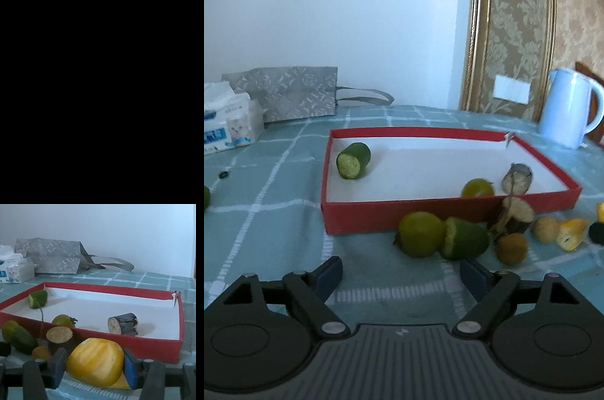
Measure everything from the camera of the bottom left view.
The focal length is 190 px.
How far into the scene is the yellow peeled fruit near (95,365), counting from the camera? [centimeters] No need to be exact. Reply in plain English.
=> The depth is 12 cm.
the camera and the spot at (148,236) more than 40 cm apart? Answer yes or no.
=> Yes.
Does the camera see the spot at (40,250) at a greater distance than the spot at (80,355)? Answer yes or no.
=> Yes.
